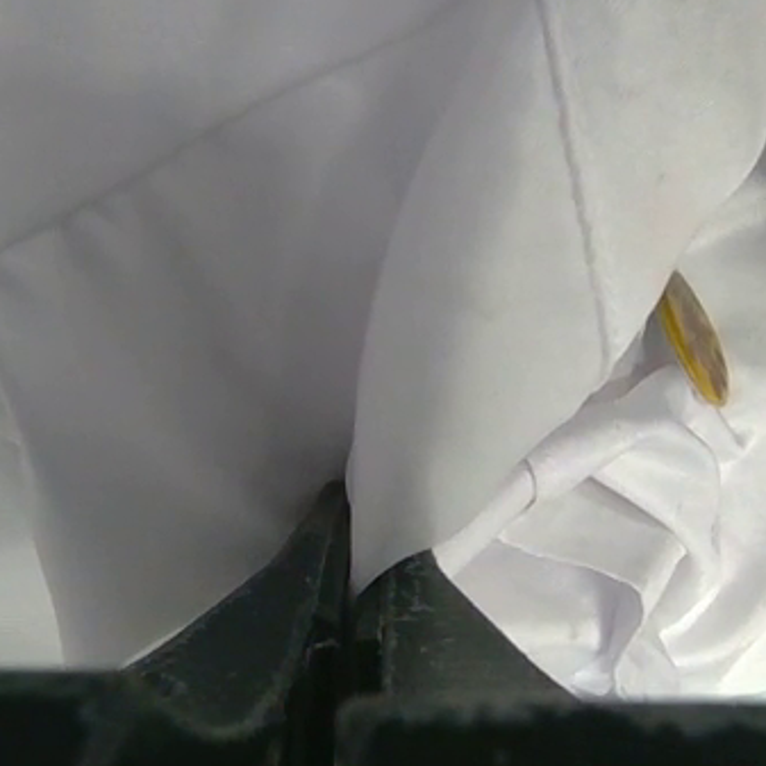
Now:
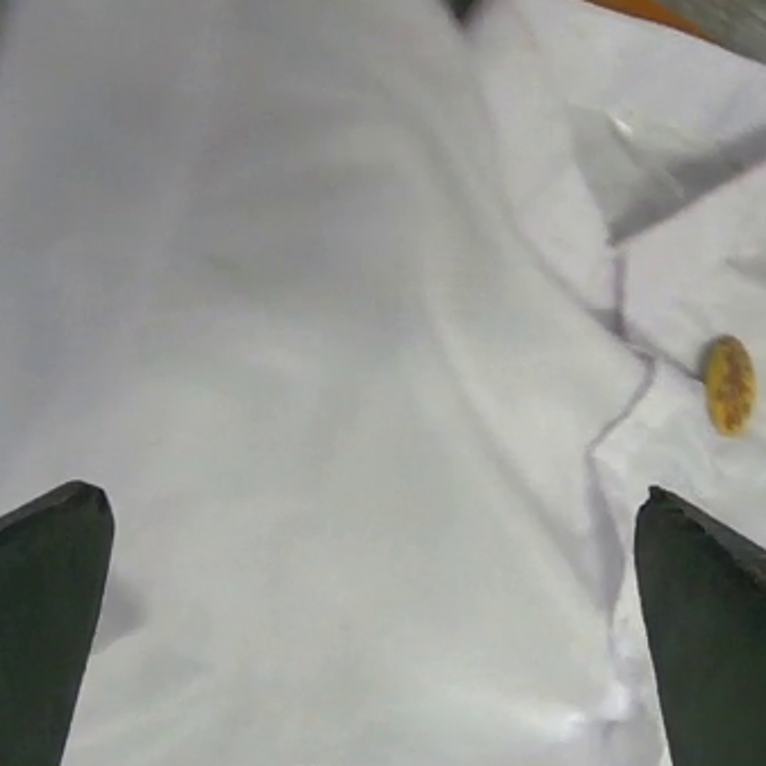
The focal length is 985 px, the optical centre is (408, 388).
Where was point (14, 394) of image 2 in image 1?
out of view
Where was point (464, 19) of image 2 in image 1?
out of view
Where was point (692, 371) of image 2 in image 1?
out of view
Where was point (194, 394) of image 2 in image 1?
out of view
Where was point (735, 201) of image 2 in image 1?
out of view
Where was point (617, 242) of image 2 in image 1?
out of view
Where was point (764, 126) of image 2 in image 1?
out of view
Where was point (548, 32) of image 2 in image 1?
out of view
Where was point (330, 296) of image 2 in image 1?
out of view
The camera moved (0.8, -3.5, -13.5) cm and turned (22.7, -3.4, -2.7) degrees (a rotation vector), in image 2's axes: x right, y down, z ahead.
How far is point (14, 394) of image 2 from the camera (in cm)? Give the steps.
Same point in image 1: out of view, so can't triangulate
Estimated depth ≈ 25.1 cm
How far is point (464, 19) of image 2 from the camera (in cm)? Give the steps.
Same point in image 1: out of view, so can't triangulate
Estimated depth ≈ 32.2 cm
